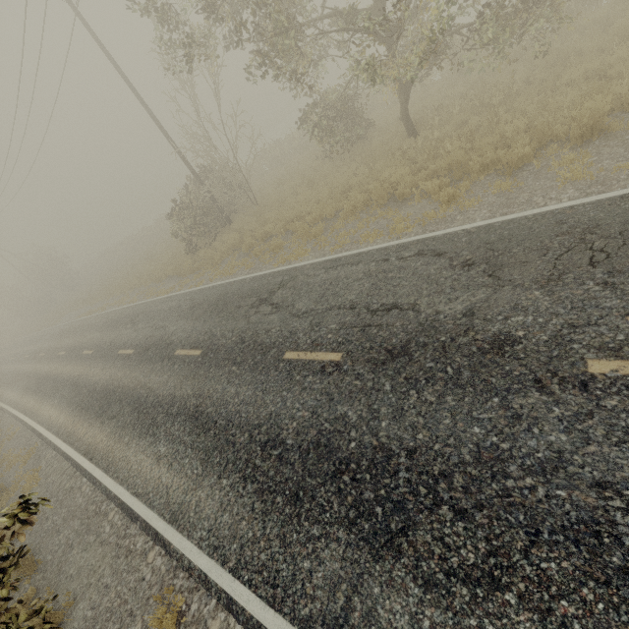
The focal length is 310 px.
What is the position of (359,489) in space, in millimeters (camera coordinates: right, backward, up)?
(575, -4043, -2255)

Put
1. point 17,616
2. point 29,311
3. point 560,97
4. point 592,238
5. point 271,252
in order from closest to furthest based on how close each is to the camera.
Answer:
point 17,616
point 592,238
point 560,97
point 271,252
point 29,311

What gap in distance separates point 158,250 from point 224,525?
26988 millimetres

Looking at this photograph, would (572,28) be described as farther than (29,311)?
No

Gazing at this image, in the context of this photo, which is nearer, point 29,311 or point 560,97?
point 560,97

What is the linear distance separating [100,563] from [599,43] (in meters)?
18.3

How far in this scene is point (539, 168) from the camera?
714cm

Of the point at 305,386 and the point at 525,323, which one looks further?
the point at 305,386

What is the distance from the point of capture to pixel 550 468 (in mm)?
3156

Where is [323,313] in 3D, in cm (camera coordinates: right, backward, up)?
(21, -719, 3)

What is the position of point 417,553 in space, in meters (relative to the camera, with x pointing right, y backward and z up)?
(1.07, -3.29, -2.50)

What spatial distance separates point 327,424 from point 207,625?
2.95 metres

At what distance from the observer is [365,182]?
12.1 meters

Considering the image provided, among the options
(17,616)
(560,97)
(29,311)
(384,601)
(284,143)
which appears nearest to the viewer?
(384,601)

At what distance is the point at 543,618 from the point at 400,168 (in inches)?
425

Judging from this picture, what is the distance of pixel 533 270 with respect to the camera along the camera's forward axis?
4.96m

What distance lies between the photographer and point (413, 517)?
11.5 ft

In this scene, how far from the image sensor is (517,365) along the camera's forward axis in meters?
4.03

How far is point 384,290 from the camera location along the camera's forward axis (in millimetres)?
6609

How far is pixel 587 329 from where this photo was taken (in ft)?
12.7

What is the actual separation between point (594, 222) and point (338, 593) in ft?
20.9

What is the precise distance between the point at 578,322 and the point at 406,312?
2.45m
